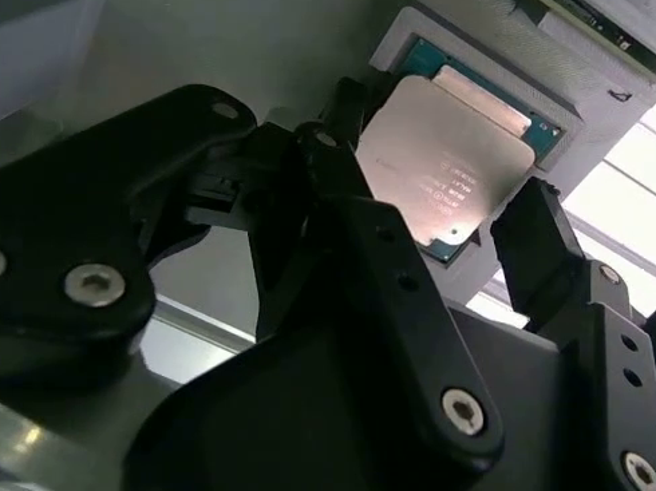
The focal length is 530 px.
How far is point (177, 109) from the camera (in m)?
0.10
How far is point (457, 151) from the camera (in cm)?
13.9
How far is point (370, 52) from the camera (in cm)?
14.4
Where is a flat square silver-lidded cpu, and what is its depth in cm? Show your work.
Location: (442, 163)
Edge pixels: (371, 122), (498, 212)
Apparent size = √((498 − 371)² + (212 − 122)²) = 156 px
Actual size ≈ 4.4 cm
Distance from the camera = focal length × actual size ÷ apparent size = 530 × 4.4 ÷ 156 = 14.9 cm
